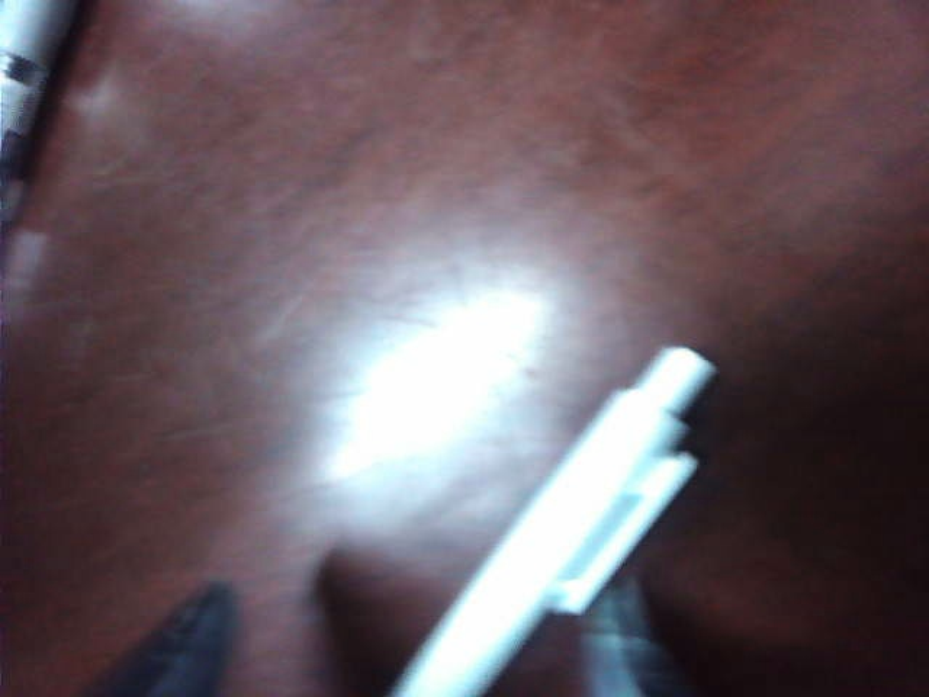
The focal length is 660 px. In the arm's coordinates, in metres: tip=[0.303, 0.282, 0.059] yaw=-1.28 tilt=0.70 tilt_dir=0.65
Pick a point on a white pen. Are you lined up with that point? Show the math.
White pen: pixel (34, 25)
Going straight down, the gripper lands at: (434, 586)
Error right in the image ≈ -0.083 m
Error up in the image ≈ 0.102 m
Image right, in the arm's axes = (cos(yaw), sin(yaw)) = (cos(-1.28), sin(-1.28)) = (0.287, -0.958)
Image up, in the arm's axes = (-sin(yaw), cos(yaw)) = (0.958, 0.287)
Move = error right * image right + error up * image up = -0.083 * (0.287, -0.958) + 0.102 * (0.958, 0.287) = (0.074, 0.109) m
New position = tip + move = (0.303, 0.282) + (0.074, 0.109) = (0.377, 0.391) m
Length of the move = sqrt(0.074^2 + 0.109^2) = 0.132 m
Lined up (within 0.02 m)? 0.132 >= 0.02, so no
